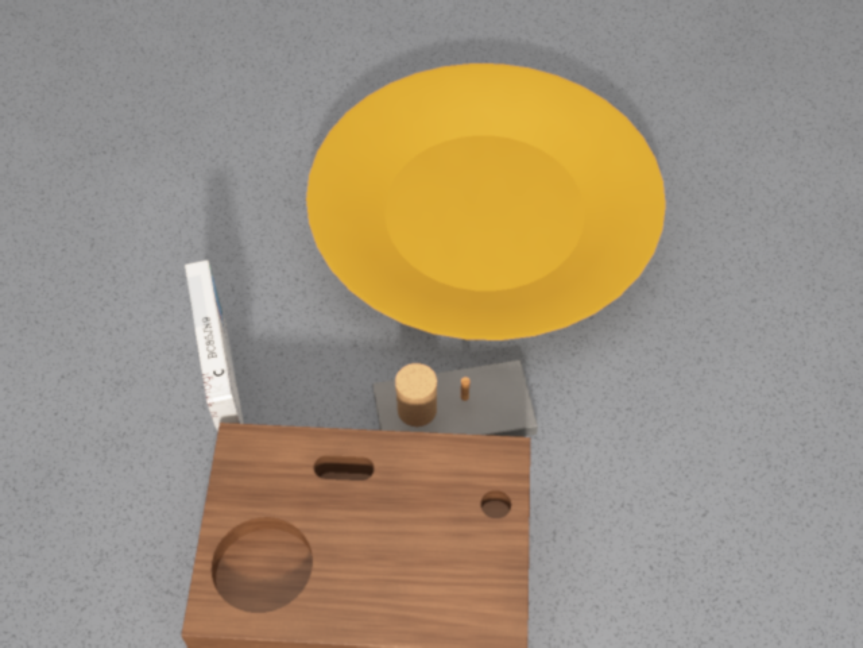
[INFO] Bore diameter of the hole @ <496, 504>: 14 mm
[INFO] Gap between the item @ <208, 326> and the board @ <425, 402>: 67 mm
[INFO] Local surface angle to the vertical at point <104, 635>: 90°
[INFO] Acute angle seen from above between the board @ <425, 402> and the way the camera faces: 81°
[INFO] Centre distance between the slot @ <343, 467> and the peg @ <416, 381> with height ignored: 60 mm
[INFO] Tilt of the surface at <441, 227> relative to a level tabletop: 0°
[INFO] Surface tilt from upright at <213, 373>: 90°
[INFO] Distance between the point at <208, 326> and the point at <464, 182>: 192 mm
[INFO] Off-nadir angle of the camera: 34°
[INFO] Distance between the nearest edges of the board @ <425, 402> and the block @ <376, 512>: 8 mm
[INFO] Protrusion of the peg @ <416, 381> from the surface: 28 mm
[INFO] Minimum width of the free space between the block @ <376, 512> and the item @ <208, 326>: 5 mm
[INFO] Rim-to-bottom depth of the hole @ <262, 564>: 13 mm
